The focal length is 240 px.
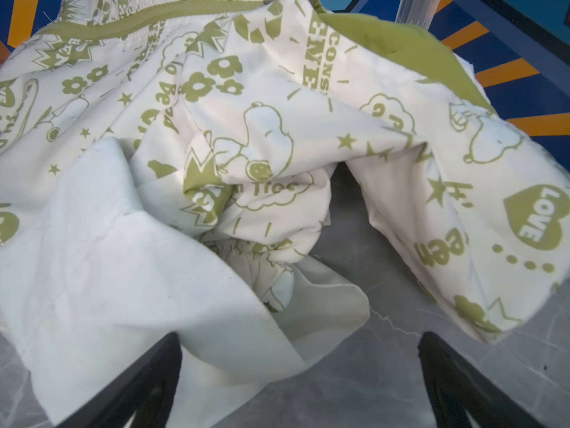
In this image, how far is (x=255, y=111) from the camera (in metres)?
0.104

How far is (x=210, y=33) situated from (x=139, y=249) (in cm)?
12.4

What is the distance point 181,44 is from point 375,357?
22.9cm

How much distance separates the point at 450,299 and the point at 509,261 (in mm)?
35

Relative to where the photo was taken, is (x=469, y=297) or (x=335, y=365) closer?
(x=469, y=297)

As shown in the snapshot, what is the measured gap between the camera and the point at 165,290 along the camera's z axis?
0.312 feet

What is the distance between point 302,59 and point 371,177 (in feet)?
0.258

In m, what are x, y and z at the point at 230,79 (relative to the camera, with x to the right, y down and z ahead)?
(-0.026, -0.063, 0.119)

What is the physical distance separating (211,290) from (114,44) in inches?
8.59

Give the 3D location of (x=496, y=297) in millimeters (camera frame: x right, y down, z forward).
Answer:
(95, 35, 103)

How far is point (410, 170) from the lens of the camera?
89 mm

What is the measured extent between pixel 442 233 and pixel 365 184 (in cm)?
4.0

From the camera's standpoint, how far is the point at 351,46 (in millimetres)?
126

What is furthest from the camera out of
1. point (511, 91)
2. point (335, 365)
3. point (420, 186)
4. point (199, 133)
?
point (511, 91)

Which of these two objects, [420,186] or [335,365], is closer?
[420,186]

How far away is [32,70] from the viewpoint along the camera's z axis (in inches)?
8.32

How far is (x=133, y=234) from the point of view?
0.306ft

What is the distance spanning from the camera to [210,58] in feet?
0.419

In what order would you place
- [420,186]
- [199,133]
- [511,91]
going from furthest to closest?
[511,91], [199,133], [420,186]

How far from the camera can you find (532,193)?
10.5 centimetres

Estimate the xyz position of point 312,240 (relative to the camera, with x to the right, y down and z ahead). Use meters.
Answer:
(0.014, 0.012, 0.123)

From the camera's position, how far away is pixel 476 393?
0.205ft

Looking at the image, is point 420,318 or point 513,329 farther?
point 420,318
